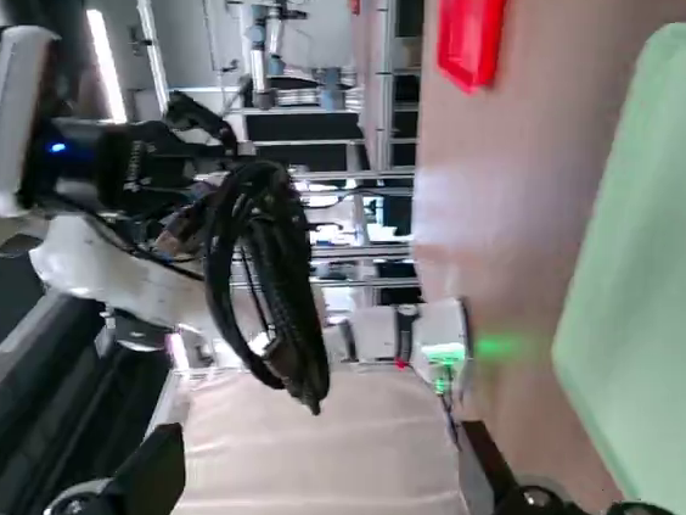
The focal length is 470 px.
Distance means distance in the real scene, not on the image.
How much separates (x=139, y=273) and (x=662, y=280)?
45.0cm

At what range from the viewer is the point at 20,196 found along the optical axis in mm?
293

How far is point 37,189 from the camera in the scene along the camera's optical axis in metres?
0.301

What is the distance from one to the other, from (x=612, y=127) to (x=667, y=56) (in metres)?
0.090

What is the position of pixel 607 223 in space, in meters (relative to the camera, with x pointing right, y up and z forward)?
(0.262, 0.034, 0.459)

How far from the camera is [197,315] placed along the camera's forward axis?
44.0cm

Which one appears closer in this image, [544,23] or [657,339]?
[657,339]

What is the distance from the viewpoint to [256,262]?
0.288 metres

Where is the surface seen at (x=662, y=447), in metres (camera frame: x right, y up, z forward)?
(0.267, -0.159, 0.385)

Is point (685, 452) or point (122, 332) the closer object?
point (685, 452)

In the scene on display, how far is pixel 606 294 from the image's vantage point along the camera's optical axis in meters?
0.463

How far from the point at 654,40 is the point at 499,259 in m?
0.446

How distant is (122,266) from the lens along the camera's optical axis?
0.424m

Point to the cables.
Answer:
[270, 283]

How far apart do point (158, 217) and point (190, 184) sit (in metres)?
0.033

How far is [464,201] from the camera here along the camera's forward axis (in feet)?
3.219

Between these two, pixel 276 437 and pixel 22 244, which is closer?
pixel 22 244

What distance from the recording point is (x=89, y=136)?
305 mm
